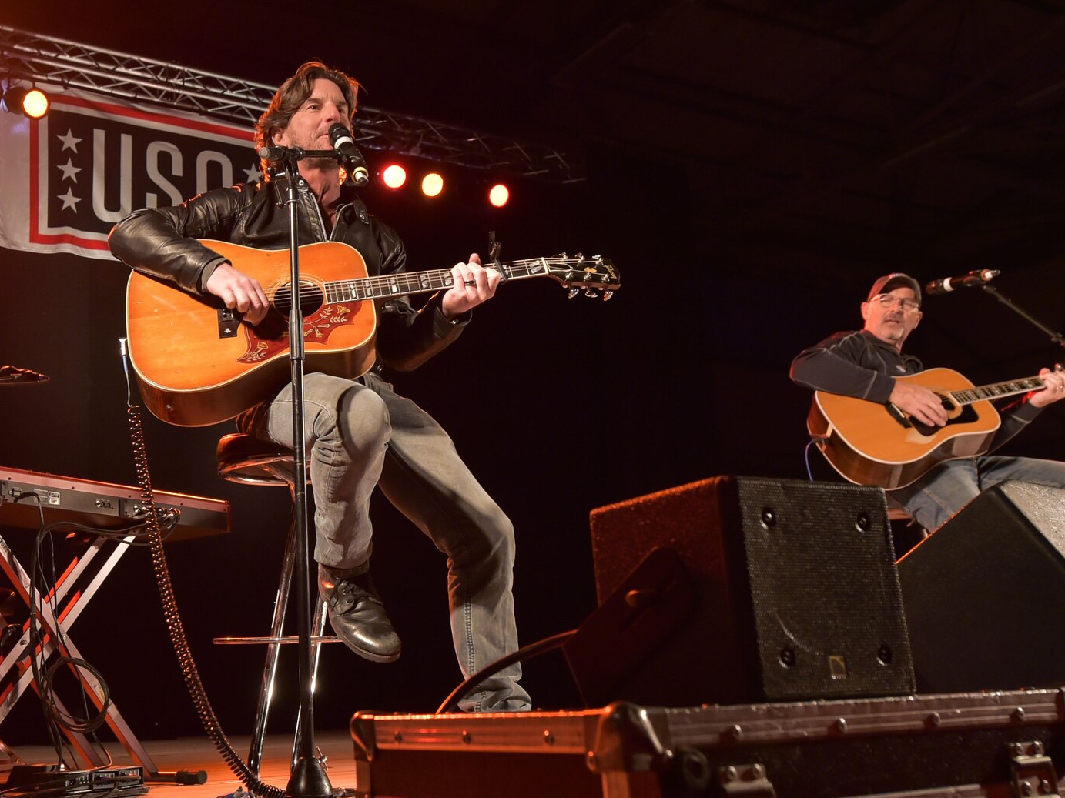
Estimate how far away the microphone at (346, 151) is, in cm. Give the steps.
Edge pixels: (333, 123), (361, 187)
Real span across the line of sight ~ 15.2 cm
Apparent span = sqrt((361 - 333)**2 + (187 - 123)**2) = 70 px
Focal length ~ 1020 px
Distance from the camera = focal length * real span / apparent span = 1020 * 15.2 / 70 = 221.5 cm
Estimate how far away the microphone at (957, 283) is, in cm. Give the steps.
Edge pixels: (924, 289), (1000, 273)
Real span across the line of sight ~ 30.4 cm
Apparent span = sqrt((1000 - 924)**2 + (289 - 273)**2) = 78 px
Distance from the camera = focal length * real span / apparent span = 1020 * 30.4 / 78 = 397.5 cm
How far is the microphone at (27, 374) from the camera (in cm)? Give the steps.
Edge pixels: (1, 374), (45, 374)
Real span across the line of sight ~ 14.3 cm
Apparent span = 45 - 1 = 44 px
Distance from the camera = focal length * real span / apparent span = 1020 * 14.3 / 44 = 331.5 cm
